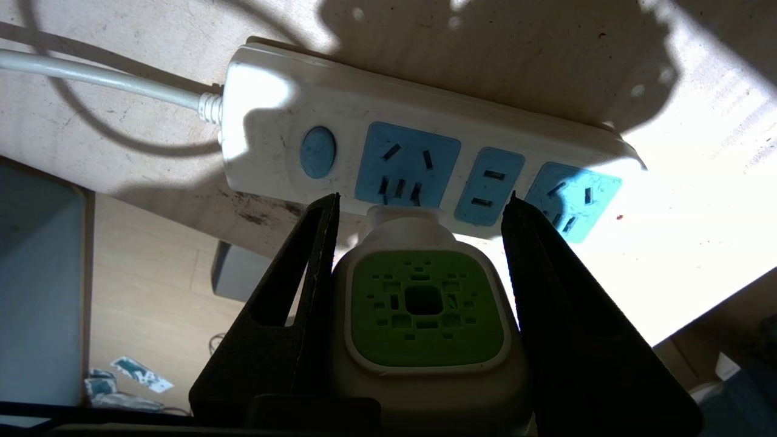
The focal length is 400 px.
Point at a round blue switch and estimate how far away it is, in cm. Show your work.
Pixel: (317, 152)
Edge pixels: (301, 149), (334, 156)
Apparent size = √((334 − 301)² + (156 − 149)²) = 34 px
True size ≈ 1.2 cm
Distance from the camera = focal length × true size ÷ apparent size = 400 × 1.2 ÷ 34 = 14.1 cm
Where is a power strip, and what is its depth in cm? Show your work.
Pixel: (354, 132)
Edge pixels: (223, 110), (607, 205)
Apparent size = √((607 − 223)² + (205 − 110)²) = 396 px
True size ≈ 15.1 cm
Distance from the camera = focal length × true size ÷ apparent size = 400 × 15.1 ÷ 396 = 15.3 cm
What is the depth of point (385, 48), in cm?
15.1
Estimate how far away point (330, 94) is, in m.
0.14
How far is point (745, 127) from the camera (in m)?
0.17
